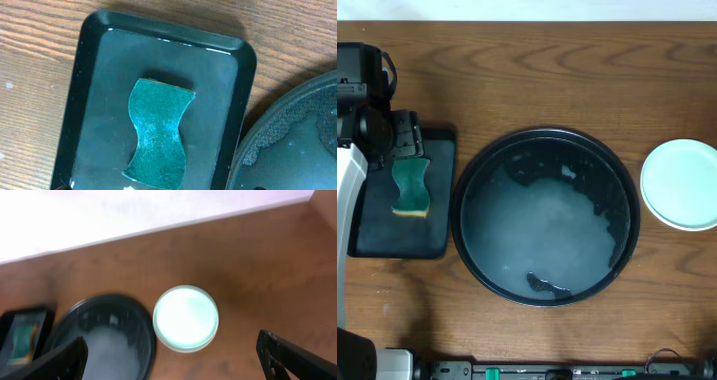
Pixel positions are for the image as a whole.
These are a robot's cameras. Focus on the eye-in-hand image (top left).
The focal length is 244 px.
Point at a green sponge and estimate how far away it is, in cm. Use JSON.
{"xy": [158, 144], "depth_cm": 27.0}
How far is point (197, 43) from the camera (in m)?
0.28
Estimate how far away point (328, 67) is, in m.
0.28
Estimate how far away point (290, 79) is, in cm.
28.7
